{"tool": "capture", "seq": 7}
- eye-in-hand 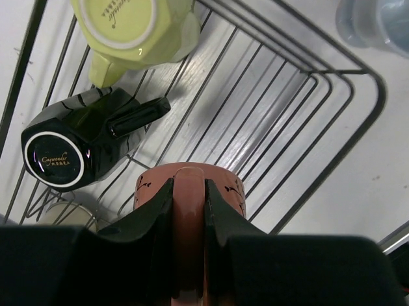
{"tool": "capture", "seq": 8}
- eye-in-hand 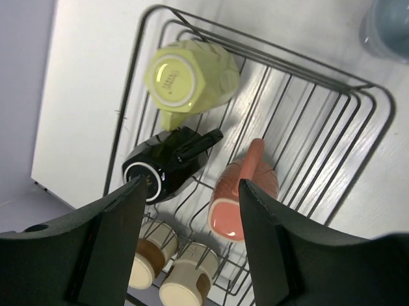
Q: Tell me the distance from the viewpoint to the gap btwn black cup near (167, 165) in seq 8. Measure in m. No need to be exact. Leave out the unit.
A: 0.28
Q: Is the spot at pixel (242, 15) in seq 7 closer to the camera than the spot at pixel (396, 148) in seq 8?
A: Yep.
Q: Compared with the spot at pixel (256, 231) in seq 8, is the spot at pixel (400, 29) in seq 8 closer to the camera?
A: Nope.
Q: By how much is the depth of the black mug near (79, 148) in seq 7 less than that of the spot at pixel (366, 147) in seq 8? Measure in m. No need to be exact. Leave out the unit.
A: 0.13
